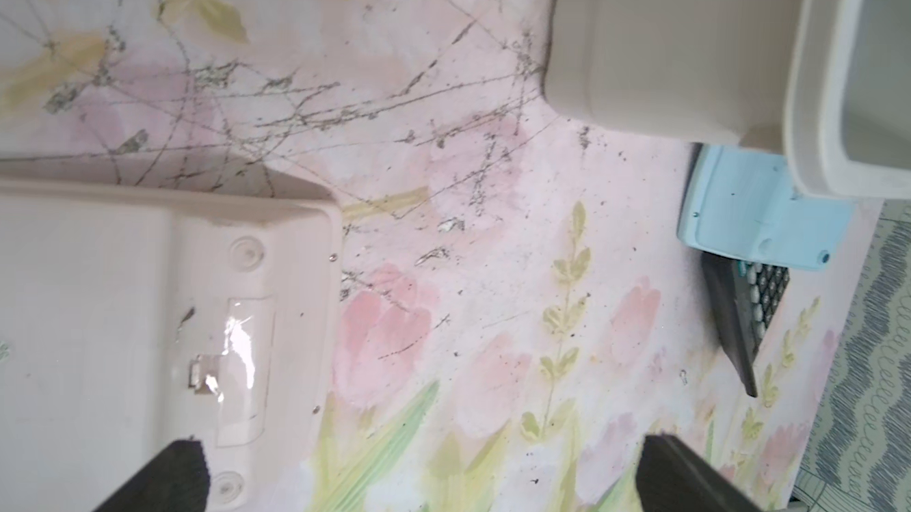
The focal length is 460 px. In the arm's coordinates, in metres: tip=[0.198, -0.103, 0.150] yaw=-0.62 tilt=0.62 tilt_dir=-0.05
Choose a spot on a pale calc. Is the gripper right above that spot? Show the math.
Pale calc: at (59, 344)
Where the gripper would land: (287, 302)
Gap right in the picture: about -0.074 m
Gap up in the picture: about -0.003 m
Picture right, in the arm's axes = (cos(yaw), sin(yaw)) = (cos(-0.62), sin(-0.62)) = (0.814, -0.581)
Picture up, in the arm's axes = (-sin(yaw), cos(yaw)) = (0.581, 0.814)
Move = gap right * picture right + gap up * picture up = -0.074 * (0.814, -0.581) + (-0.003) * (0.581, 0.814) = (-0.062, 0.041) m
Target = tip + move = (0.198, -0.103) + (-0.062, 0.041) = (0.136, -0.062) m
Distance to move = sqrt((-0.062)^2 + 0.041^2) = 0.074 m
Lined up (within 0.02 m)? 0.074 >= 0.02, so no
